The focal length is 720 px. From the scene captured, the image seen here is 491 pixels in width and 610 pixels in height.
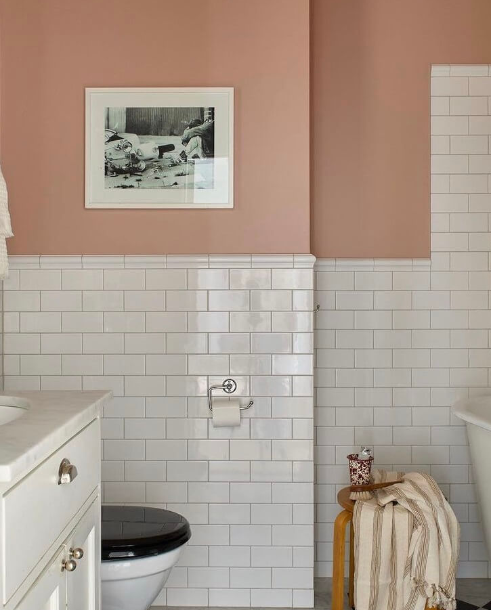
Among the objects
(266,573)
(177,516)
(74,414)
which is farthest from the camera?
(266,573)

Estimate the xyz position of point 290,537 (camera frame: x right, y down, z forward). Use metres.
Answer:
(0.18, 0.93, 2.84)

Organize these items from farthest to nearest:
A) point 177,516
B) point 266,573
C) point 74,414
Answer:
point 266,573, point 177,516, point 74,414

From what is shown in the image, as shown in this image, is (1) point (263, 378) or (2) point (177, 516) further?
(1) point (263, 378)

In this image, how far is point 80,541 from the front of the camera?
147 cm

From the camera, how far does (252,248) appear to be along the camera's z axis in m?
2.85

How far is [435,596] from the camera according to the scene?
2.30 metres

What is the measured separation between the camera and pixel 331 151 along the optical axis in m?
3.20

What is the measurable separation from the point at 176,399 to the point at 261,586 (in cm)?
82

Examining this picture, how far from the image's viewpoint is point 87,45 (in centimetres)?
288

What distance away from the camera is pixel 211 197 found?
9.35 ft

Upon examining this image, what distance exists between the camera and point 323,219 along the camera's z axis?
320 centimetres

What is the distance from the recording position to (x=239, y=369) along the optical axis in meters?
2.85

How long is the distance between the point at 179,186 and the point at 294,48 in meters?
0.71

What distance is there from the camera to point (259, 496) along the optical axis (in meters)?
2.84

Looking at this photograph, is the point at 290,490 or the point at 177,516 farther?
the point at 290,490

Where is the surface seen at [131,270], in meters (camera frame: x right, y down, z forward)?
(-0.45, -0.14, 2.86)

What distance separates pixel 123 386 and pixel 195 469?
17.3 inches

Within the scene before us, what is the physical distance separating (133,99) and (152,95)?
0.24 ft

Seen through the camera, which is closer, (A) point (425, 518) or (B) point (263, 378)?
(A) point (425, 518)

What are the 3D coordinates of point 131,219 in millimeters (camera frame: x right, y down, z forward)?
(-453, -341, 2865)

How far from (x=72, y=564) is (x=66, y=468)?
0.19 metres

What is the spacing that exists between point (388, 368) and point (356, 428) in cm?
30
